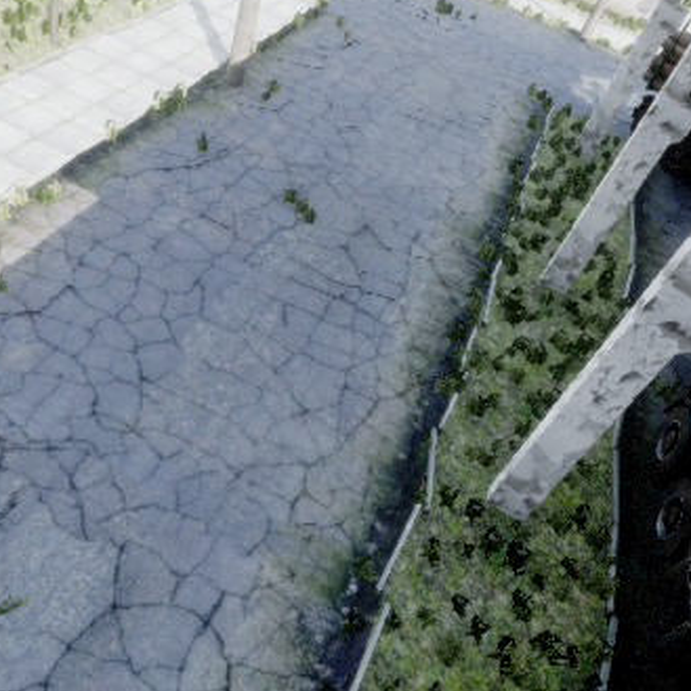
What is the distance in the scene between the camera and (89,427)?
32.4 ft

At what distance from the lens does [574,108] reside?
2245 cm

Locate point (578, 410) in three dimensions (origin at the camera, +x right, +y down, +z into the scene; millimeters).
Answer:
(3023, 761, 9272)

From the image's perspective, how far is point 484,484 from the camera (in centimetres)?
1135

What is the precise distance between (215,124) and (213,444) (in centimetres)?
881

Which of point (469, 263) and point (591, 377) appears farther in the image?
point (469, 263)

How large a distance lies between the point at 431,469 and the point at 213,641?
4.05 m

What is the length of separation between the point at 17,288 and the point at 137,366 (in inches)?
99.1

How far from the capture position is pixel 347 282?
523 inches

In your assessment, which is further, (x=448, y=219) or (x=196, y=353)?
(x=448, y=219)

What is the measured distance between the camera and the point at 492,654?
31.1 feet

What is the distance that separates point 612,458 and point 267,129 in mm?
10558

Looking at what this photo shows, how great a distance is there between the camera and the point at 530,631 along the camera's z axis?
10.1m

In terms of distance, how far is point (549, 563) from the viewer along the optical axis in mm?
10804

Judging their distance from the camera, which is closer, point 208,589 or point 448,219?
point 208,589

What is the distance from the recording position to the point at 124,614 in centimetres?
860

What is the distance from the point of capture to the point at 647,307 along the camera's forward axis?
7.90m

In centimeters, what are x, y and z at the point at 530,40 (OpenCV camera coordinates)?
(752, -1240, 2591)

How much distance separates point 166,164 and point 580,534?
10512 millimetres

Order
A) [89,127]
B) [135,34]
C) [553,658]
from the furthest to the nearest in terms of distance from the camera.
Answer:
[135,34] > [89,127] > [553,658]

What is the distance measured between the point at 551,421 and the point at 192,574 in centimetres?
510

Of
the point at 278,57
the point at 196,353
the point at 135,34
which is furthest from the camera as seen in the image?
the point at 278,57

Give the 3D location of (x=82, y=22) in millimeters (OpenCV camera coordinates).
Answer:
(-7402, -9072, 17231)
